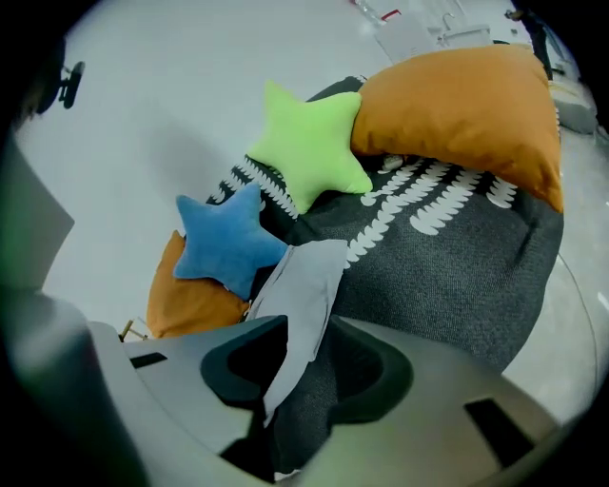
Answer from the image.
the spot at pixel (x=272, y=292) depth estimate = 34.3 cm
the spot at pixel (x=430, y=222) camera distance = 17.2 cm
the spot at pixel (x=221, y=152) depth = 42.6 cm
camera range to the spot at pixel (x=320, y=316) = 21.8 cm
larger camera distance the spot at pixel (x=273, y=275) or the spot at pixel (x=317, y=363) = the spot at pixel (x=273, y=275)
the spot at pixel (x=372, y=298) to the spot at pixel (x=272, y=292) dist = 24.2 cm
